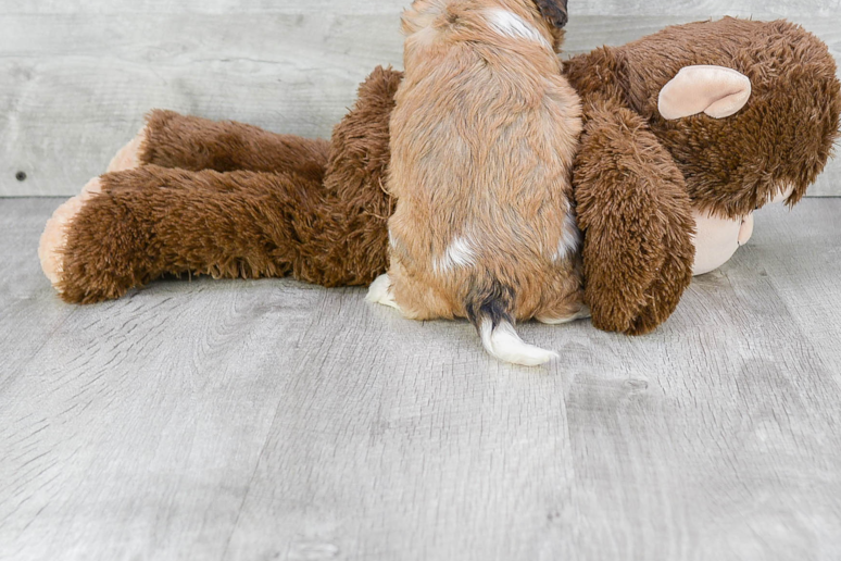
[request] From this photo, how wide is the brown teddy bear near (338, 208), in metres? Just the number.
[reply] 0.204
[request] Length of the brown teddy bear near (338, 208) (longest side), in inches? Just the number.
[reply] 19.8
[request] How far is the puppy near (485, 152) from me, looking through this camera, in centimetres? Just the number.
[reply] 81.8
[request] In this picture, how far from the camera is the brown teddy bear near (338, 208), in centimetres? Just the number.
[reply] 89.4
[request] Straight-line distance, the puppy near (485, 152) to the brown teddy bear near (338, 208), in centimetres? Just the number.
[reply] 12.6
